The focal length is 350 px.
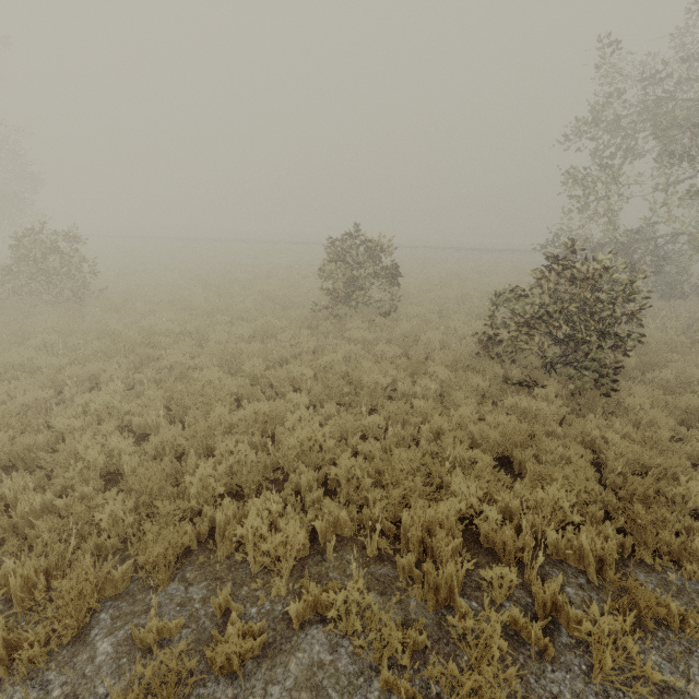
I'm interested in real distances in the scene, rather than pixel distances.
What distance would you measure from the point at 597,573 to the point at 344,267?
9.51m

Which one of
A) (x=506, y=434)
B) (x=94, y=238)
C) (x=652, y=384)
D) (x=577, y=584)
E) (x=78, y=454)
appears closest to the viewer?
(x=577, y=584)

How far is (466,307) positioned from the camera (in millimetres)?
13297

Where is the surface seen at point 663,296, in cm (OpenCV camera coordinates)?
(1503, -254, 1673)

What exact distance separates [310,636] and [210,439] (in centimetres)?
336

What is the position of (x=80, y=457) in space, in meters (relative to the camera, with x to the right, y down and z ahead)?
(-3.90, 1.56, 5.06)

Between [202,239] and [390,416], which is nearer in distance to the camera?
[390,416]

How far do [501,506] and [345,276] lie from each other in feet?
29.5

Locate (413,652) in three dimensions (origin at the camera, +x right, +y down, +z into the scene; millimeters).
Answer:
(561, 2661, 3068)

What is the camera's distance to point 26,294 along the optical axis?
1266cm

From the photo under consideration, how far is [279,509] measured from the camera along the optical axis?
4.35 m

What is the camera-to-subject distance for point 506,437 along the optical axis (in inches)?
218

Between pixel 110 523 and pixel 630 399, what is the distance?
8.80m

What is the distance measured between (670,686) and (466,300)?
1256 cm

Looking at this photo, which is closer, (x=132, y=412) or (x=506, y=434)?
(x=506, y=434)

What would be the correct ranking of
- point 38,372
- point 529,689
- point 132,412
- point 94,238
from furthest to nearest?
point 94,238 > point 38,372 > point 132,412 > point 529,689

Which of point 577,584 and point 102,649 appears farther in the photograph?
point 577,584

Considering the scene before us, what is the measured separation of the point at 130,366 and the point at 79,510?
4.92m

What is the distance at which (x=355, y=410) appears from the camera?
22.3 feet

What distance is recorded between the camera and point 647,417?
612cm

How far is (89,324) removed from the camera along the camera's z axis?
10844mm
